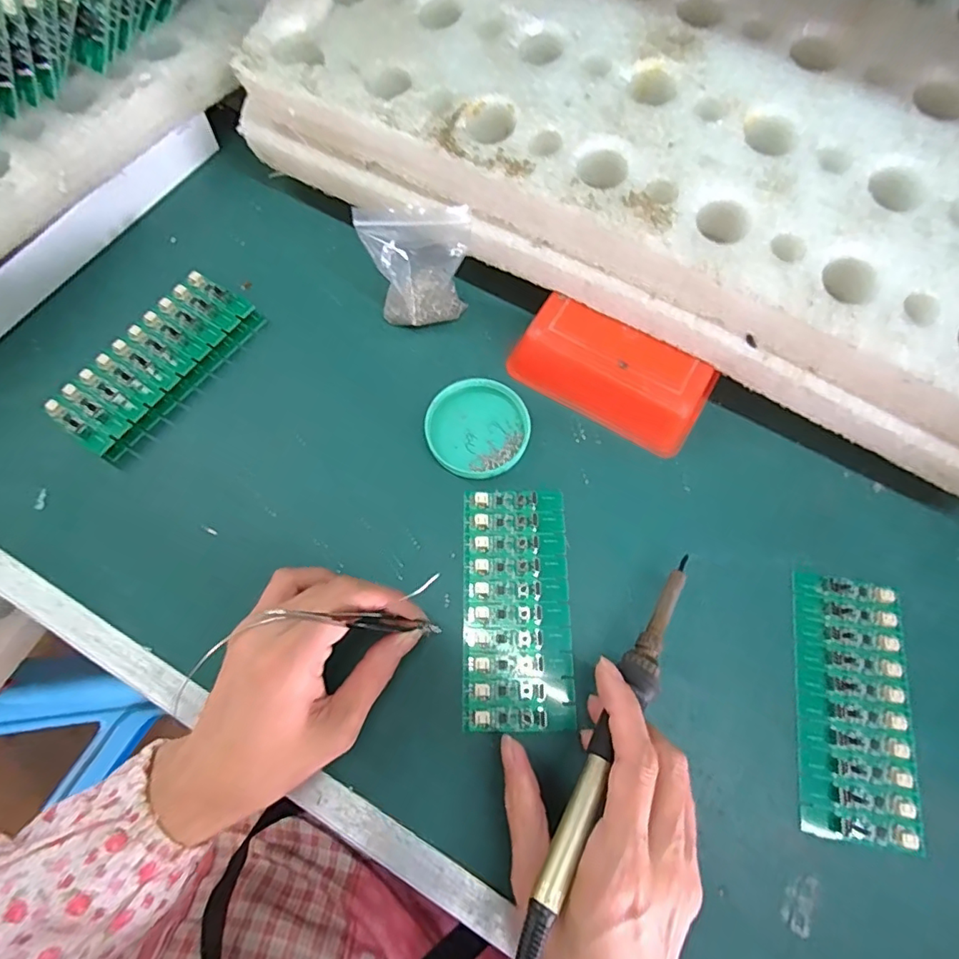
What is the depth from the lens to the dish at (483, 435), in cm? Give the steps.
Edge pixels: (423, 428), (531, 428)
Actual span across the line of sight ≈ 7.1 cm
Apparent span = 531 - 423 = 108 px
Focal length ≈ 530 px
Depth = focal length × actual span / apparent span = 530 × 7.1 / 108 = 34.8 cm
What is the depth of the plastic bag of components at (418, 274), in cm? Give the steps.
Edge pixels: (411, 208), (411, 327)
Actual span across the line of sight ≈ 7.8 cm
Apparent span = 327 - 208 = 119 px
Depth = focal length × actual span / apparent span = 530 × 7.8 / 119 = 34.7 cm
